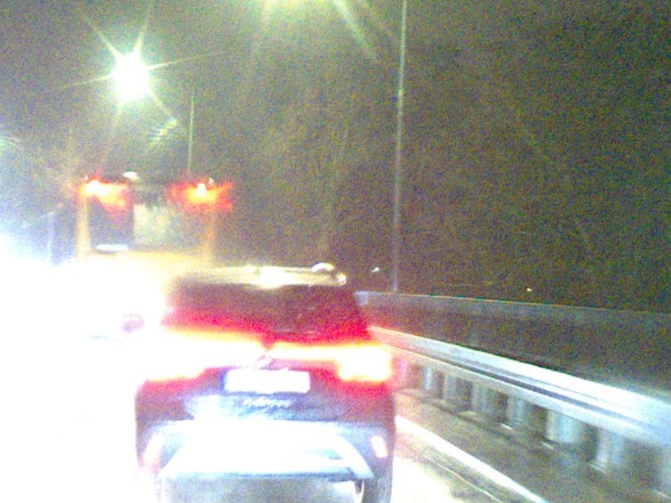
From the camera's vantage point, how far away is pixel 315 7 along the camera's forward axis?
3830 centimetres

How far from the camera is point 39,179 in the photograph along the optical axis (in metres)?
58.5

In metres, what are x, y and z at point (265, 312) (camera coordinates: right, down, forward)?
(-0.41, 0.34, 8.24)

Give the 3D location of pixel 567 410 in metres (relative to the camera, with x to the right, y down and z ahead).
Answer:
(1.92, 1.26, 11.74)

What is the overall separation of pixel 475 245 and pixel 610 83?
646 centimetres

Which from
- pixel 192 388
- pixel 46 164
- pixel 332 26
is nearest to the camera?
pixel 192 388

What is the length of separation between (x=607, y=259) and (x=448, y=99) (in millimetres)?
15089

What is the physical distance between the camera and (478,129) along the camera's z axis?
124ft

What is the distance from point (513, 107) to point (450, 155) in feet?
6.94

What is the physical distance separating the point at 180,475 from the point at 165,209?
1683 cm

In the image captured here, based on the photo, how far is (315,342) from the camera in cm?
826

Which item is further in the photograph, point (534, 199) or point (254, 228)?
point (534, 199)

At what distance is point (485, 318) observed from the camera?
80.1ft

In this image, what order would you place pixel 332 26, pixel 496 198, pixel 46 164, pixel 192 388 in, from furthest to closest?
pixel 46 164, pixel 332 26, pixel 496 198, pixel 192 388

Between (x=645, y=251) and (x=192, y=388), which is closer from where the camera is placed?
(x=192, y=388)

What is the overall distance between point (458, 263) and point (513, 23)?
1416cm

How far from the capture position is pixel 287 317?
819cm

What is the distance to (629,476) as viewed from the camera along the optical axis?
33.2ft

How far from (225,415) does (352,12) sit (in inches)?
1227

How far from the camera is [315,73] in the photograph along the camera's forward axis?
1530 inches

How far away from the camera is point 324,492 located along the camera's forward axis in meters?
8.19

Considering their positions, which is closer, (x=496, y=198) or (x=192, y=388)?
(x=192, y=388)

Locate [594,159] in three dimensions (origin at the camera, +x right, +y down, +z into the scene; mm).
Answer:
(5934, -2010, 32559)
